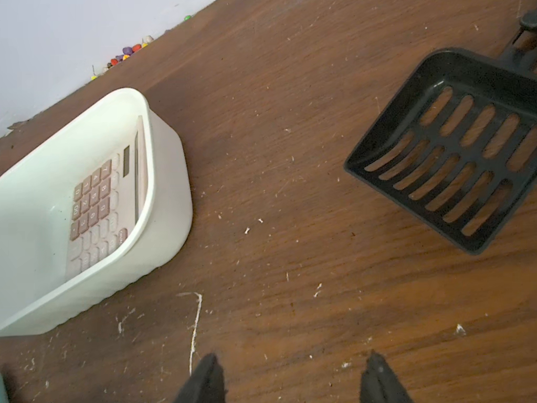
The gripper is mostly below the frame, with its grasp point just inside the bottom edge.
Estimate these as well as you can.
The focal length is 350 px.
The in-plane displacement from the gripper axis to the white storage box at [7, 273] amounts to 0.29 m left and 0.16 m down.
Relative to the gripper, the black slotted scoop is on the right.
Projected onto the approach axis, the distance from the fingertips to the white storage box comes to 0.22 m.
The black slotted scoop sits 0.24 m from the camera.
